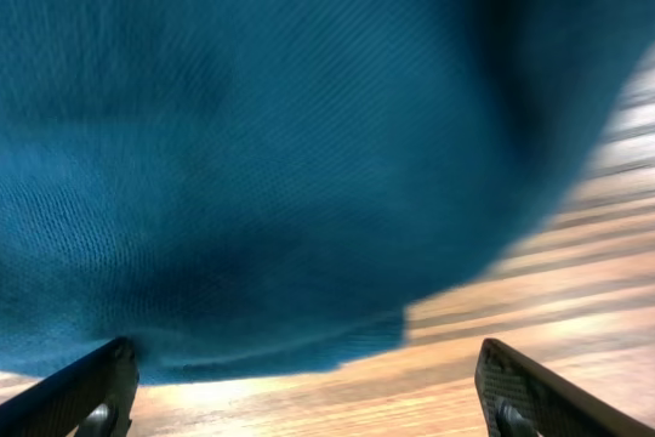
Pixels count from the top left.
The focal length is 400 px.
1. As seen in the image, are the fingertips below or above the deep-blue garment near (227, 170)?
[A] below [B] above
[A] below
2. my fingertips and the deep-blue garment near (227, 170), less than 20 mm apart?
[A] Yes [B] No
[B] No
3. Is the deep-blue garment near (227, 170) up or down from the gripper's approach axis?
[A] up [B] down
[A] up
